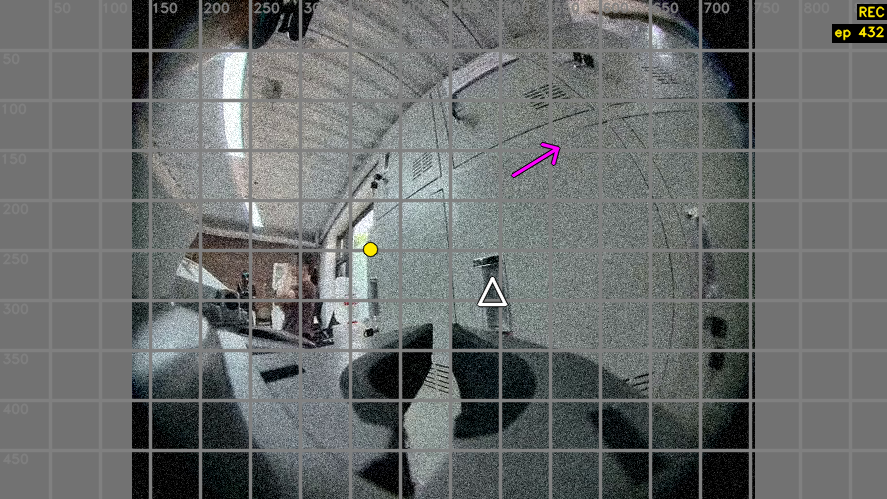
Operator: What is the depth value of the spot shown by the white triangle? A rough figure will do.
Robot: Roughly 184 mm from the viewpoint.
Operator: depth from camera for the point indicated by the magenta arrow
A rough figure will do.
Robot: Close to 142 mm.
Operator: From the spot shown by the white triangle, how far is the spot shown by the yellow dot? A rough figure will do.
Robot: 342 mm
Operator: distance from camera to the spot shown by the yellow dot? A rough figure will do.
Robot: The camera is 387 mm from the spot shown by the yellow dot.
